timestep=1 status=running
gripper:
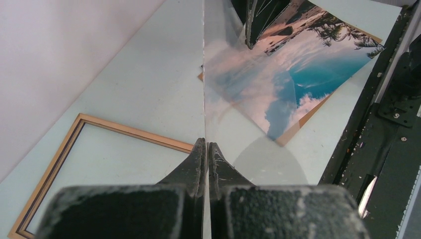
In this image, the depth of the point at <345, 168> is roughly 459 mm.
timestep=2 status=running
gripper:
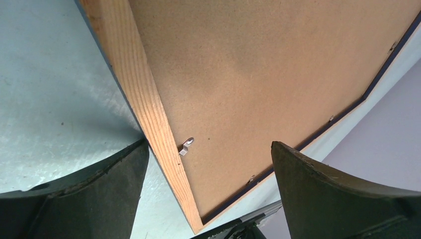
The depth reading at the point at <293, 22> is 161 mm.
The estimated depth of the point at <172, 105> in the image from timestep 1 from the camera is 595 mm.
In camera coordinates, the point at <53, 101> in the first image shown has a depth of 608 mm.
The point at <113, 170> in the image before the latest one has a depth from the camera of 548 mm.
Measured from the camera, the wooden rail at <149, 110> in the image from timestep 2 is 125 mm away.
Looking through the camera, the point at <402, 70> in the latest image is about 592 mm away.
